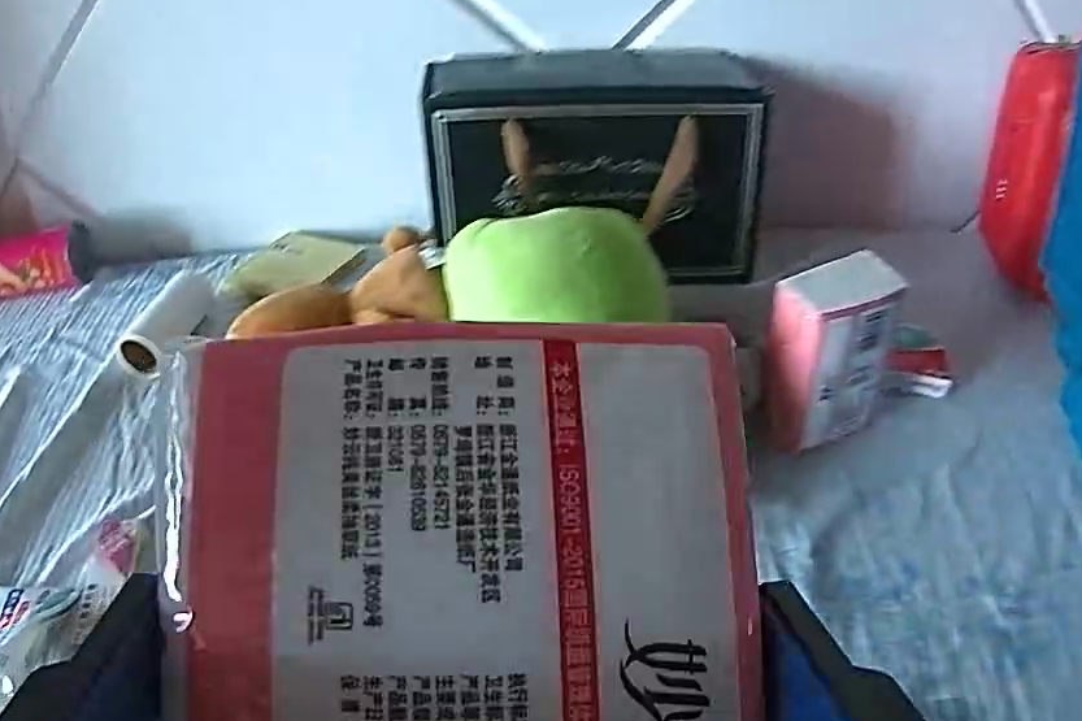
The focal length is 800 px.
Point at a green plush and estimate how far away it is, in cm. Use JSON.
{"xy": [568, 261], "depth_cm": 45.1}
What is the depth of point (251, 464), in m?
0.11
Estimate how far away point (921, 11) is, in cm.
62.2
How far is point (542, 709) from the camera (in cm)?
9.5
